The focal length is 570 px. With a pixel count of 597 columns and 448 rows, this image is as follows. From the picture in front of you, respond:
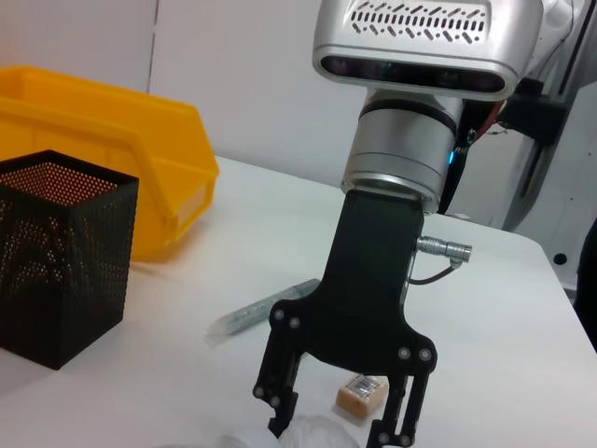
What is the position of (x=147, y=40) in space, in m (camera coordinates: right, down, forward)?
(-0.206, -0.265, 0.817)

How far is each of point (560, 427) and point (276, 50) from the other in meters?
0.606

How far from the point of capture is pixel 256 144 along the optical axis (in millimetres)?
865

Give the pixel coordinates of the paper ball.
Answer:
(317, 434)

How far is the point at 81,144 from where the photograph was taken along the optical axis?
0.451 meters

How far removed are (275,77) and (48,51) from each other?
12.42 inches

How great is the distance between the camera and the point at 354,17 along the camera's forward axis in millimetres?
226

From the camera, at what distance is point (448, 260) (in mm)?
649

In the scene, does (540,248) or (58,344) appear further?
(540,248)

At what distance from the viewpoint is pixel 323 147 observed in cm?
85.5

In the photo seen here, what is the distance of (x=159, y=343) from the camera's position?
0.397 metres

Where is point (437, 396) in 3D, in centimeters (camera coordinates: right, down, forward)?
(10.2, 12.1, 40.5)

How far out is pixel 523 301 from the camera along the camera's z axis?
0.587 metres

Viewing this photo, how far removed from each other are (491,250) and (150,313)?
454mm

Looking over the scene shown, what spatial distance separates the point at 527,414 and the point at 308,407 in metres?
0.163

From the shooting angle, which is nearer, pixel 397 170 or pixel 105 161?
pixel 397 170

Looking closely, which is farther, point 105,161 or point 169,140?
point 169,140

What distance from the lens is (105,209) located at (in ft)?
1.124
